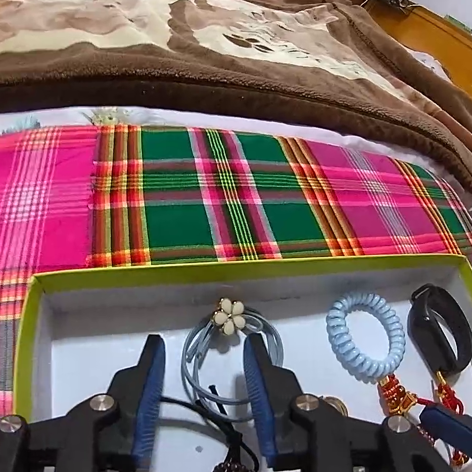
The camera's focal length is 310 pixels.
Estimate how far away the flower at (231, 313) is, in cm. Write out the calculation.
Actual span ~ 1.5 cm
Edges: (223, 332), (238, 301)
Span in the image = sqrt((238 - 223)**2 + (332 - 301)**2) = 34 px
Depth = focal length * actual span / span in the image = 310 * 1.5 / 34 = 13.7 cm
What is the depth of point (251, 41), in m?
0.623
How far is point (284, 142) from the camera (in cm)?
24.1
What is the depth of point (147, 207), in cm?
18.0
